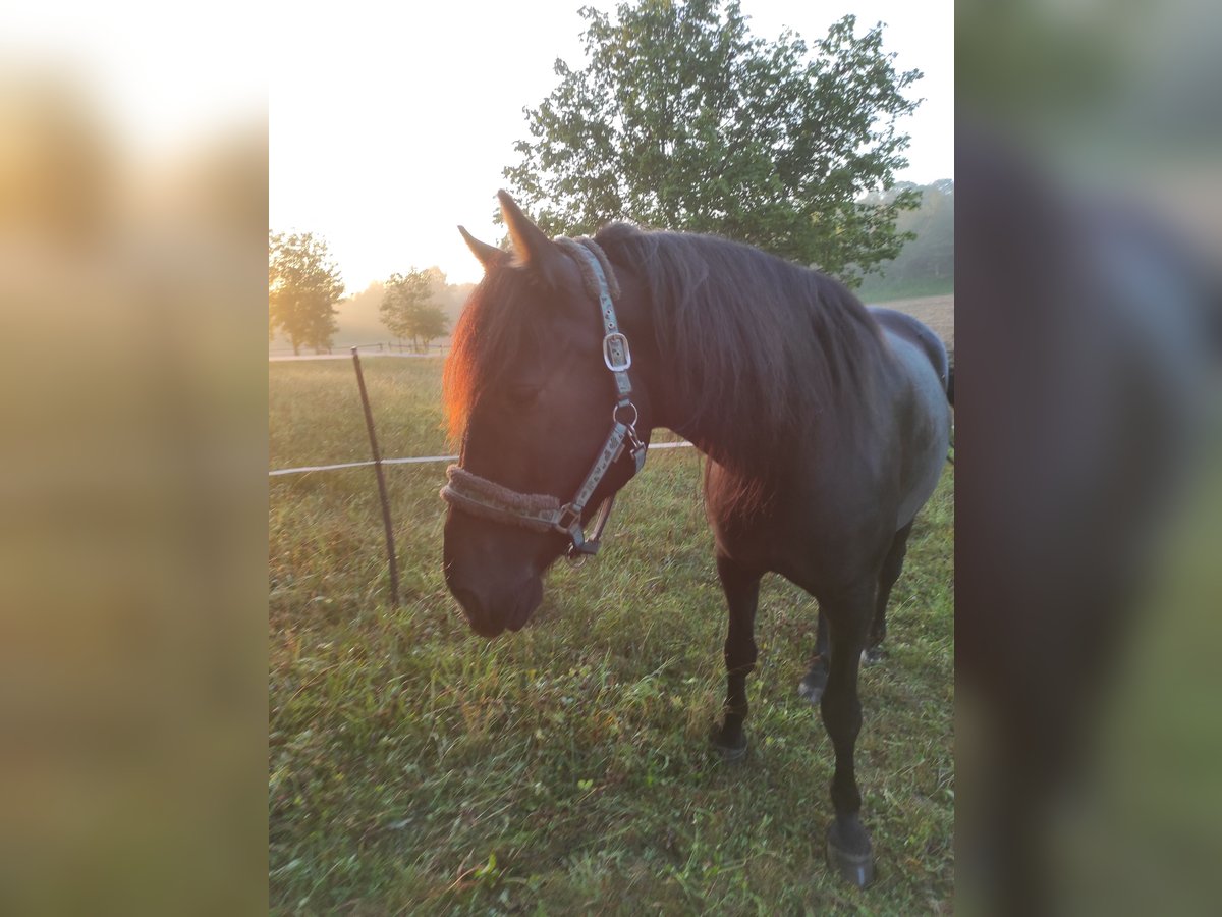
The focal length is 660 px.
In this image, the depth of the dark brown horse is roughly 109.0 cm.
